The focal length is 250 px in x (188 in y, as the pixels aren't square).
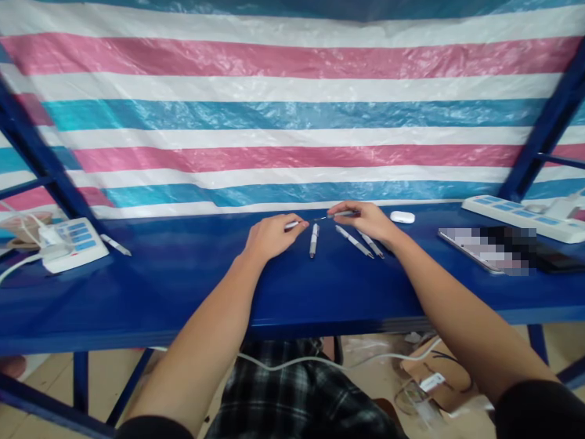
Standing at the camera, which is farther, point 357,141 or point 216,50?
point 357,141

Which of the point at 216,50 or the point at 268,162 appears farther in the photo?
the point at 268,162

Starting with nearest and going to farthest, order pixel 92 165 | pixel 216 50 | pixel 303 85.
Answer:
pixel 216 50, pixel 303 85, pixel 92 165

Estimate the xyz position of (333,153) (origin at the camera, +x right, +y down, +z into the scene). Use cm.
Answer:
(10.4, -22.3, 61.4)

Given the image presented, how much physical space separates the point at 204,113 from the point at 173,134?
9.3cm

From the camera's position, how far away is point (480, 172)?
0.658m

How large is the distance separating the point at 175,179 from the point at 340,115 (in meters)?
0.459

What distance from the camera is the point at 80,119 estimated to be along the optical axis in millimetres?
511

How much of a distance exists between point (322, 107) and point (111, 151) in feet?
1.706

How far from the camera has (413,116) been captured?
58.1cm

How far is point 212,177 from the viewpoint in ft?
1.962

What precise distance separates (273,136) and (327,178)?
204 millimetres

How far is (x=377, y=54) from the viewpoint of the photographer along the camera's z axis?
50.5 centimetres

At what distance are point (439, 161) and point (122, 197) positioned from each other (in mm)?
855

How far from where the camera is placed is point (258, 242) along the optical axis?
420 millimetres

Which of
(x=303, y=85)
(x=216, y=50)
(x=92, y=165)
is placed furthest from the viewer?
(x=92, y=165)

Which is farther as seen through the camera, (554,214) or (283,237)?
(554,214)

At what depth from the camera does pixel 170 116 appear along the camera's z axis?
0.508m

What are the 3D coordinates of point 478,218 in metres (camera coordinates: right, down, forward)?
(0.495, -0.006, 0.668)

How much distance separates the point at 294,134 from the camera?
0.575 meters

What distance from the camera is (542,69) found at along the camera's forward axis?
0.481 meters

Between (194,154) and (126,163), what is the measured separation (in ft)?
0.622

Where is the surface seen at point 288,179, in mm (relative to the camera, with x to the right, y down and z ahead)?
(-12, -143, 655)
